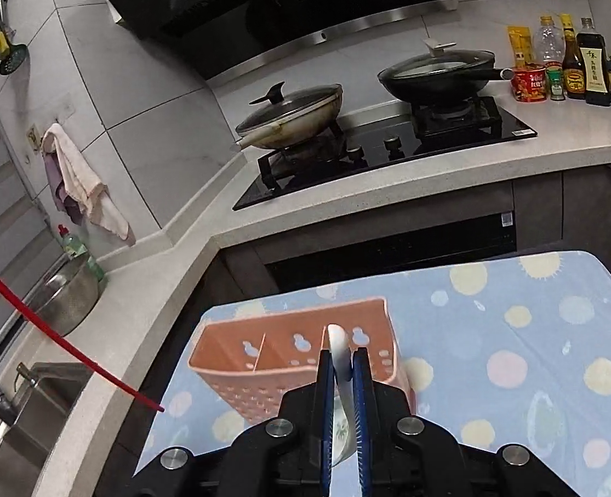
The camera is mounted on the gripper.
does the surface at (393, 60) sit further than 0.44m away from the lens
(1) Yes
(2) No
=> (1) Yes
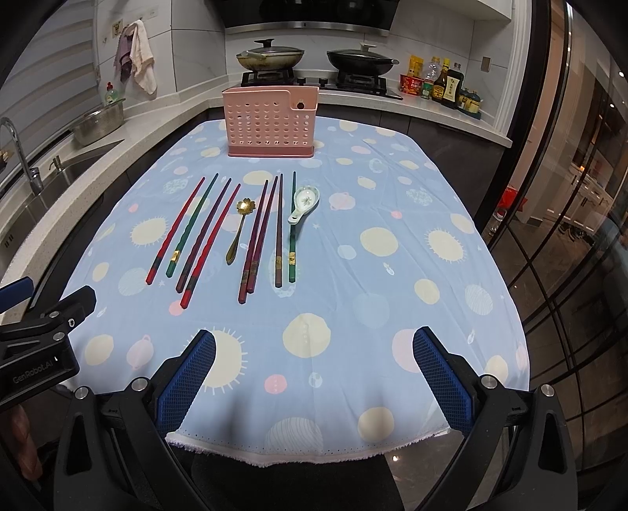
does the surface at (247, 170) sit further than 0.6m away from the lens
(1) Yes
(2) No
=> (2) No
